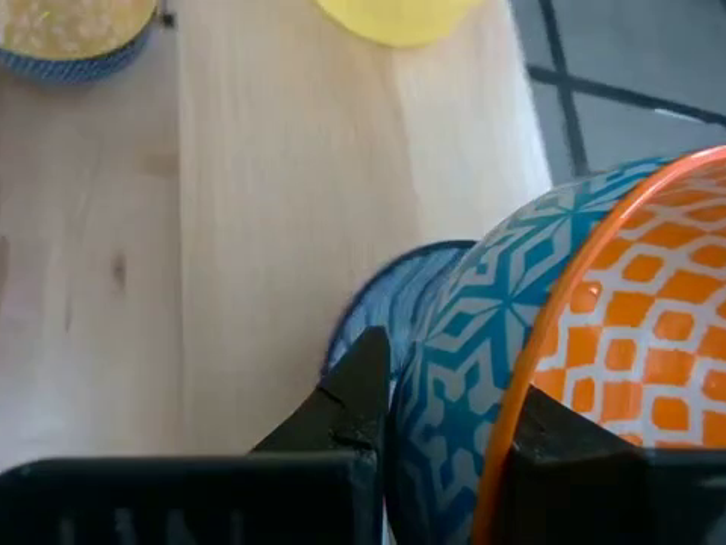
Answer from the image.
[request] So how far is pixel (x=49, y=241) from the orange bowl located at (x=648, y=377), in inches? Format: JSON
[reply] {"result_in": 12.9}
[request] So how far is pixel (x=477, y=77) from pixel (x=570, y=117), in inches? Format: JSON
[reply] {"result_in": 62.8}
[request] So how far is pixel (x=628, y=358) from pixel (x=413, y=423), in inches? Format: JSON
[reply] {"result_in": 3.5}
[request] So how far is pixel (x=496, y=164) from pixel (x=672, y=144), in inches? Format: JSON
[reply] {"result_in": 77.3}
[request] Who is nearer to the camera, pixel (x=496, y=164) or the orange bowl located at (x=648, y=377)? Format: JSON
[reply] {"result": "orange bowl located at (x=648, y=377)"}
[request] Is the distance from the camera to pixel (x=413, y=423) greater than the distance to pixel (x=672, y=144)? Format: JSON
[reply] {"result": false}
